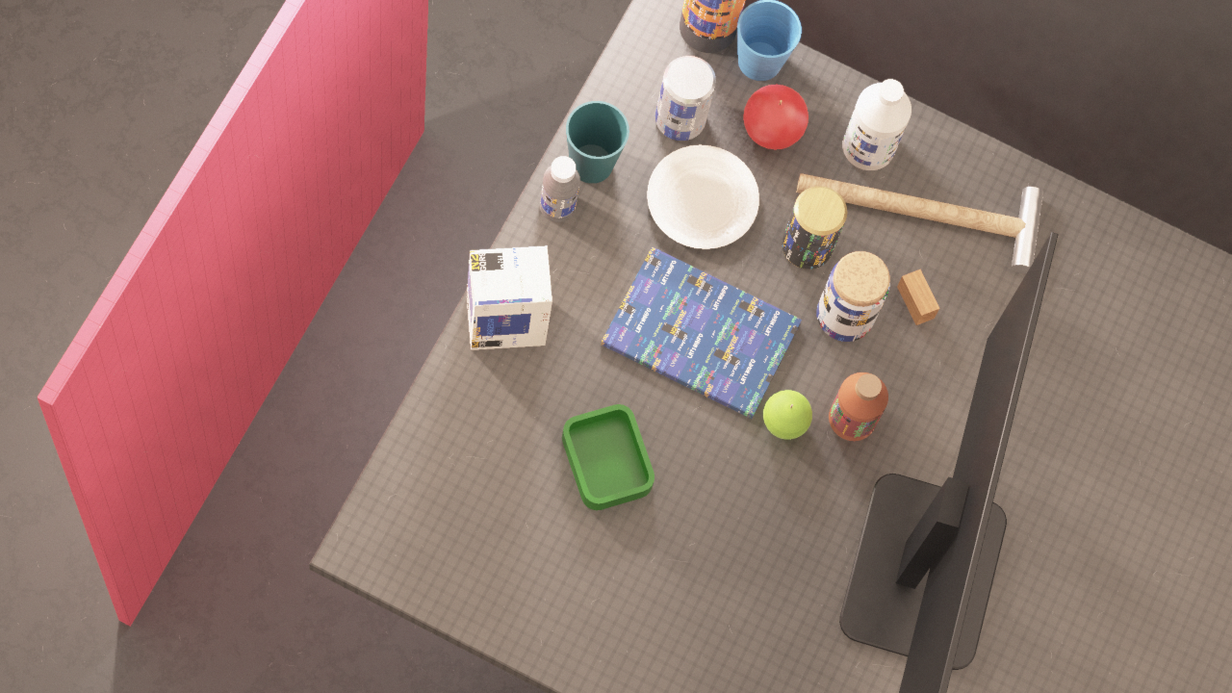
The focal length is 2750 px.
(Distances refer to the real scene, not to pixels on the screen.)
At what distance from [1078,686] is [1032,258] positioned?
1.809 feet

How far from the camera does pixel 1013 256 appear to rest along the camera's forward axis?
350.3 cm

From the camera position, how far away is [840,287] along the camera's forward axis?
334.1cm

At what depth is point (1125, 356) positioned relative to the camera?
3.486m

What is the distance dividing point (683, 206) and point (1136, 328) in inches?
23.52

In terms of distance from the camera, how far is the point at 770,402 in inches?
133.07

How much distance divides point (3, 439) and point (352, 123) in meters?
0.790

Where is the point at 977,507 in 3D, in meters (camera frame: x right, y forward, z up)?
(0.394, 2.991, -0.176)

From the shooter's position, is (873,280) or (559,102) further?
(559,102)

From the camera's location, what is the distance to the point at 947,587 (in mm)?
3047

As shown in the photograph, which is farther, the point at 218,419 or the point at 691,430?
the point at 218,419

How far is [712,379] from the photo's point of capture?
3418mm

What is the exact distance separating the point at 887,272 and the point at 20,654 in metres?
1.565

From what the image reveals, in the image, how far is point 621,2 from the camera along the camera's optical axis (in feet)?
15.086

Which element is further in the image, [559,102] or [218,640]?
[559,102]

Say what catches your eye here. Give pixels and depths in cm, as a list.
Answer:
- bottle (559, 190): 340.0 cm
- tray (607, 457): 338.2 cm

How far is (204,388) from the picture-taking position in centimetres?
388.1

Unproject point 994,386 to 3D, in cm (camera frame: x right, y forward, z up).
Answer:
(43.6, 315.8, -4.6)
